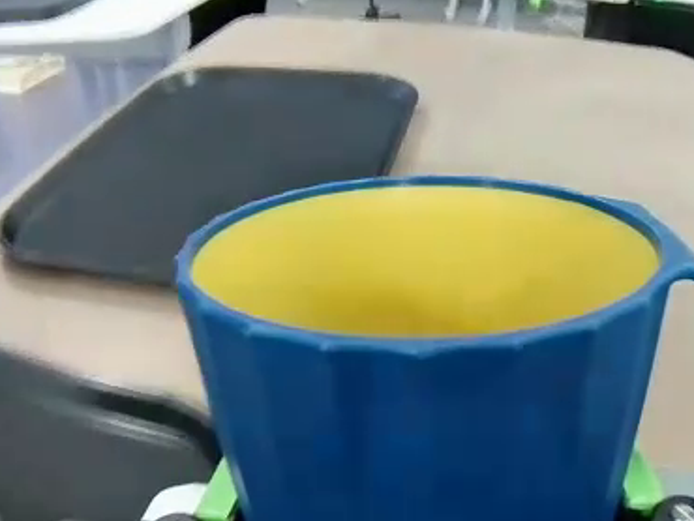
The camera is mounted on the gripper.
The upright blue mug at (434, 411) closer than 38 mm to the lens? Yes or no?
No.
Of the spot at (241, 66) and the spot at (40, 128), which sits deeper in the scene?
The spot at (40, 128).
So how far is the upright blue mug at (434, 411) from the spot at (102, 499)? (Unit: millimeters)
248 mm.
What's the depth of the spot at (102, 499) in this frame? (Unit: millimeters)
273 mm.
